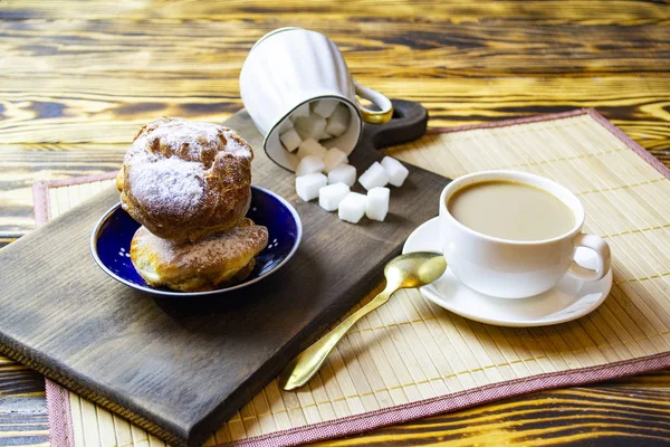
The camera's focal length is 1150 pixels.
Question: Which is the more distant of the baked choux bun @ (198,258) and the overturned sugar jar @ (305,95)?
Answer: overturned sugar jar

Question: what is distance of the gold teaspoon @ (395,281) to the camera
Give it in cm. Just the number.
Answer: 79

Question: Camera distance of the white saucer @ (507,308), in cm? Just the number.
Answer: 78

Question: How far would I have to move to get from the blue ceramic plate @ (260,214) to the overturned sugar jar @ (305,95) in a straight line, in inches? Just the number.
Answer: 4

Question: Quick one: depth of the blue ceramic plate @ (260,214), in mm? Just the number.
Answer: 848

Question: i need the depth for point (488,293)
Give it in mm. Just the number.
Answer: 782

